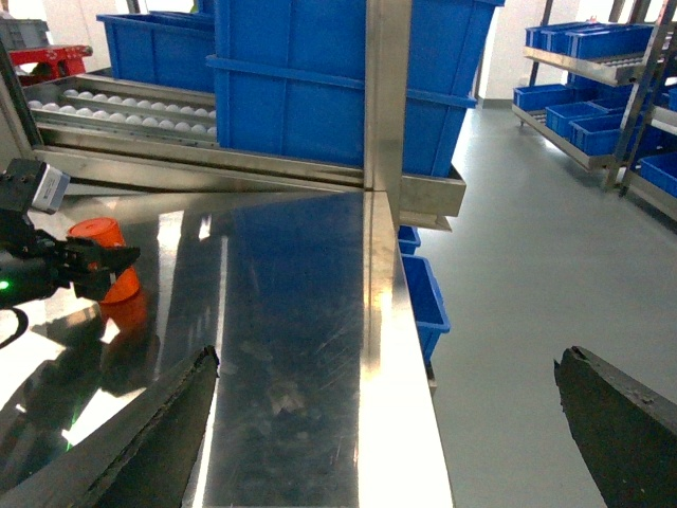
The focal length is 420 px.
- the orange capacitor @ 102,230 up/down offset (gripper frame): 113 millimetres down.
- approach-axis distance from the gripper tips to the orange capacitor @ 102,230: 304 millimetres.
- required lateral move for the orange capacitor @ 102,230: Left.
